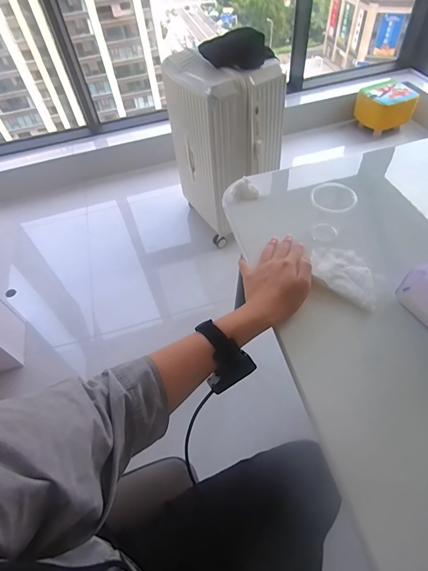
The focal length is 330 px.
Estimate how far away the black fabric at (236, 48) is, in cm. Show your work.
Opposite edges: (204, 58), (264, 34)
Actual size ≈ 22.2 cm
Apparent size = sqrt((264 - 204)^2 + (58 - 34)^2) = 65 px
Depth = focal length * actual size / apparent size = 330 * 22.2 / 65 = 112.7 cm
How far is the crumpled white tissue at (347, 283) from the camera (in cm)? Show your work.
Opposite edges: (310, 252), (376, 291)
Actual size ≈ 11.8 cm
Apparent size = sqrt((376 - 310)^2 + (291 - 252)^2) = 77 px
Depth = focal length * actual size / apparent size = 330 * 11.8 / 77 = 50.6 cm
